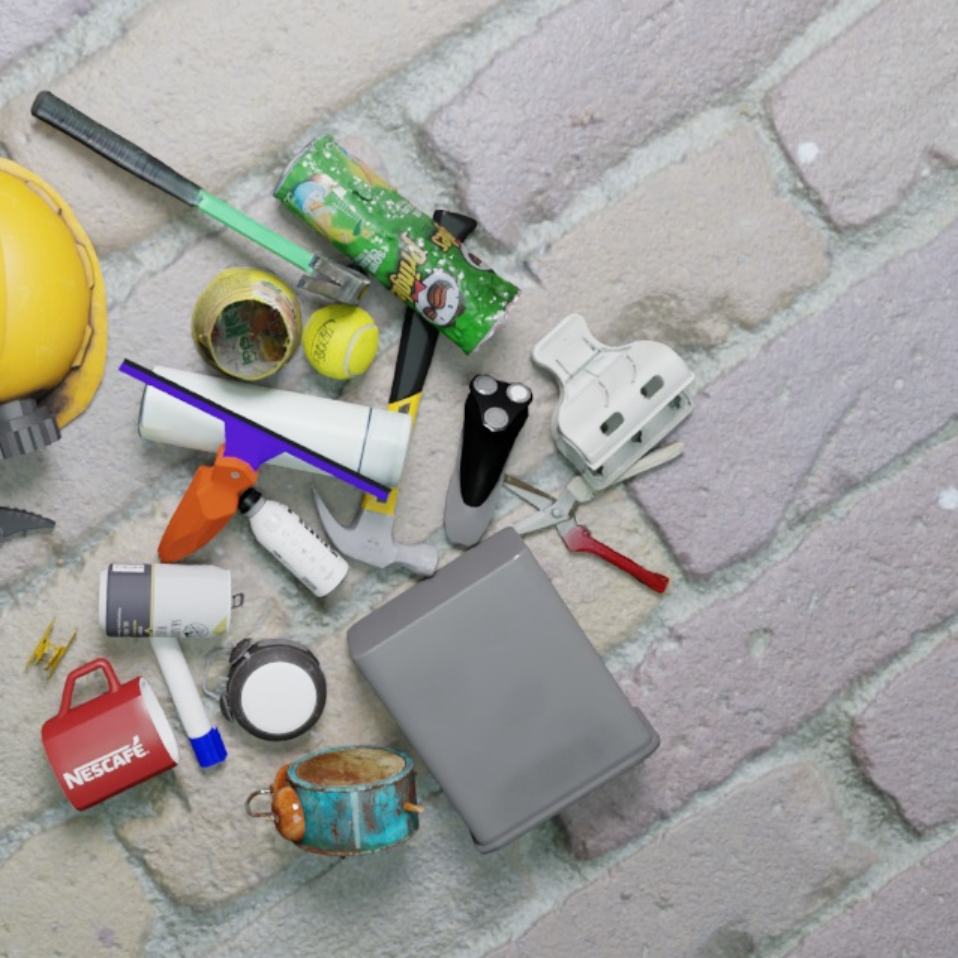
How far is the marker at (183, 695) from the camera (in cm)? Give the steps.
Edge pixels: (160, 636), (215, 766)
Real size across the line of sight ~ 12.9 cm
Size in the image = sqrt((215 - 160)**2 + (766 - 636)**2) = 141 px
Focal length ~ 1380 px
Depth = focal length * real size / size in the image = 1380 * 12.9 / 141 = 126.3 cm
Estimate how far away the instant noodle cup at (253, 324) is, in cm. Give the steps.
Edge pixels: (246, 267), (246, 382)
Real size across the line of sight ~ 9.7 cm
Size in the image = 382 - 267 = 115 px
Depth = focal length * real size / size in the image = 1380 * 9.7 / 115 = 116.4 cm
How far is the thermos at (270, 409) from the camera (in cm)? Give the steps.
Edge pixels: (141, 400), (407, 453)
Real size across the line of sight ~ 23.3 cm
Size in the image = sqrt((407 - 141)**2 + (453 - 400)**2) = 271 px
Depth = focal length * real size / size in the image = 1380 * 23.3 / 271 = 118.6 cm
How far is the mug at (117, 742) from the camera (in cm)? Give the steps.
Edge pixels: (75, 669), (131, 787)
Real size across the line of sight ~ 11.7 cm
Size in the image = sqrt((131 - 75)**2 + (787 - 669)**2) = 131 px
Depth = focal length * real size / size in the image = 1380 * 11.7 / 131 = 123.3 cm
